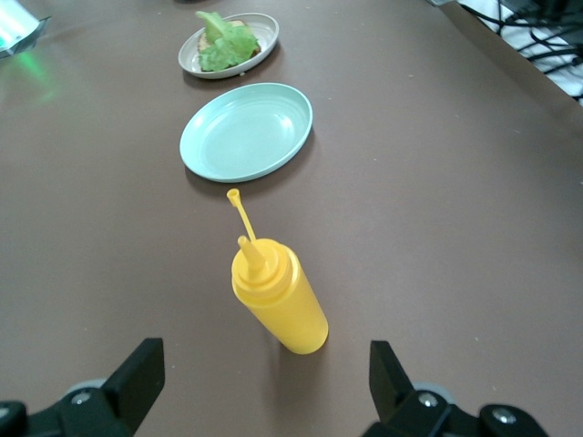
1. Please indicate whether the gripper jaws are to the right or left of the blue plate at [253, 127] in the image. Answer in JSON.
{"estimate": "right"}
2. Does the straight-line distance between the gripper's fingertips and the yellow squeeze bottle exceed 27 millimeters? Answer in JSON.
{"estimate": true}
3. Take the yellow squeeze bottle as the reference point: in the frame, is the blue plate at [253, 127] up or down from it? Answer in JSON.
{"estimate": "up"}
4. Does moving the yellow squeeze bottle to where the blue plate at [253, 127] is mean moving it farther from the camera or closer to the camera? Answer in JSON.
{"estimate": "farther"}
